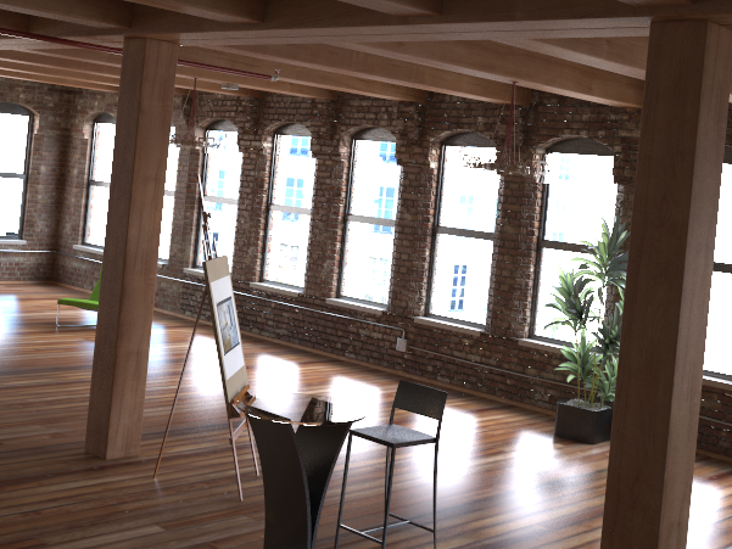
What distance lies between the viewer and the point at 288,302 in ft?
45.4

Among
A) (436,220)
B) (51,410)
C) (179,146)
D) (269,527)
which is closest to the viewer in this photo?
(269,527)

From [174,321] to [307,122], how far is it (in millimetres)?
3450

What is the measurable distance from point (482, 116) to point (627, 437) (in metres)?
7.02

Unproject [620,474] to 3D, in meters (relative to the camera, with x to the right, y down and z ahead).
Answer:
(1.18, 0.92, 5.06)

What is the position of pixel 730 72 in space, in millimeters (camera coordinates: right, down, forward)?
(1701, -942, 4923)

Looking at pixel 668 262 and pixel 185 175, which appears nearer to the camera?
pixel 668 262

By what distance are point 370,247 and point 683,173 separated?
8.38 m

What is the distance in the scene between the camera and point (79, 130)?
17.3 metres

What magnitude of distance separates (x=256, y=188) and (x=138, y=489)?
7.38 m

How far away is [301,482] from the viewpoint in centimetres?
597

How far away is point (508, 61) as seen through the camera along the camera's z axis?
8.44m

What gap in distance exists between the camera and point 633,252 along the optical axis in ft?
16.4

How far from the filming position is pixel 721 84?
488 centimetres

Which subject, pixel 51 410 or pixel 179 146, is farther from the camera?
pixel 179 146

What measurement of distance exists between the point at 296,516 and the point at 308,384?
17.8ft

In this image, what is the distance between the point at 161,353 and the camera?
40.9 ft

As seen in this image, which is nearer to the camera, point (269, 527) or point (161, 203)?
point (269, 527)

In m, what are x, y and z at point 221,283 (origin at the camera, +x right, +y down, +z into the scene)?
(-1.01, 0.05, 7.60)

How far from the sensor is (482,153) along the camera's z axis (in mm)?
8482

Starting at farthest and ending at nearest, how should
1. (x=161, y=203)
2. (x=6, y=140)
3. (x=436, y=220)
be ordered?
(x=6, y=140) > (x=436, y=220) > (x=161, y=203)

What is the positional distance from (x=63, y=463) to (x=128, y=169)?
7.00ft

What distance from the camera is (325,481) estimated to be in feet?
20.0
